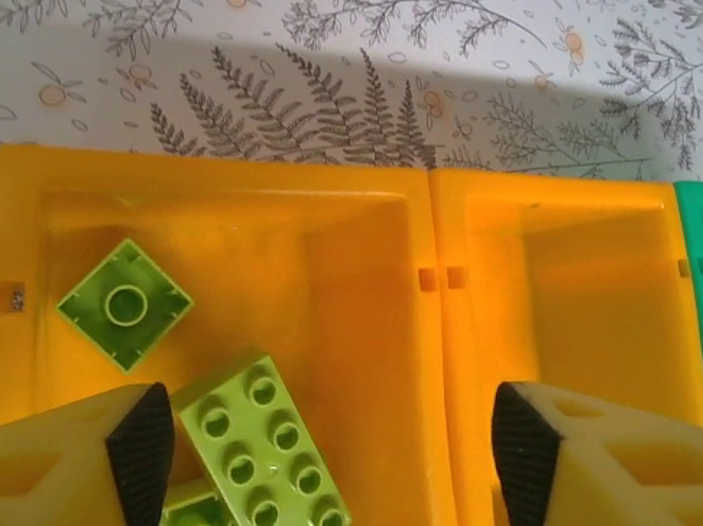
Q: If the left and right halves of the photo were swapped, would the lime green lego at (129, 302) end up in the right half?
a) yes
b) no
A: a
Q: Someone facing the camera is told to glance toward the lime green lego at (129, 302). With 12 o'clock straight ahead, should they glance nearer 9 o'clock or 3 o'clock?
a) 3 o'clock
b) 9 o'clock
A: a
